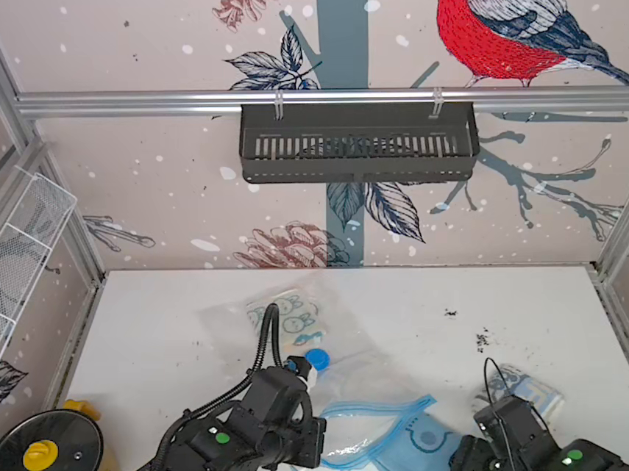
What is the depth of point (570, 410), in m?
0.981
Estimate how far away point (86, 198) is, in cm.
109.8
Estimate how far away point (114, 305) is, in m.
1.198
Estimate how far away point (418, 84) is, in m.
0.954
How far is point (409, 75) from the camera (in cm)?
93.8
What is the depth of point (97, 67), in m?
0.918
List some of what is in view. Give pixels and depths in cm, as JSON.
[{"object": "yellow pot black lid", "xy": [44, 458], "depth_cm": 79.1}, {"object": "black hanging wire basket", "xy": [279, 142], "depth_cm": 95.4}]
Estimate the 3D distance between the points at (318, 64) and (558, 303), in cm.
71.1
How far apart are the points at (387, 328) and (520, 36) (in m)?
0.572
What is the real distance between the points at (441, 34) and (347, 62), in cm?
16.2
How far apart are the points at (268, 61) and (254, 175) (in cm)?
19.9
